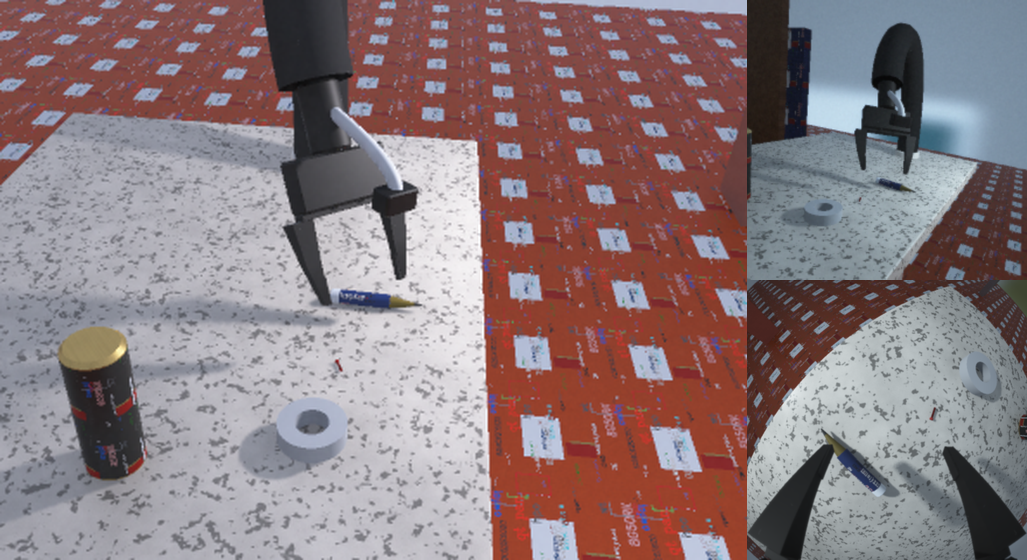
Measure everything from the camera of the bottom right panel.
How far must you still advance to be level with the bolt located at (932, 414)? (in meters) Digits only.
0.062
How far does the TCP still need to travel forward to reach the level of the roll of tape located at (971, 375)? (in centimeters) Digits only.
7.8
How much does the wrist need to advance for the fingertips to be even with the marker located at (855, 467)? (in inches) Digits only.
0.6
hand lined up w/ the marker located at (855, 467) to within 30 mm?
No.
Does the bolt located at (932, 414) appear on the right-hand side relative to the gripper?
Yes.
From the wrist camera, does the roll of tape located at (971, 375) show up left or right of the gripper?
right
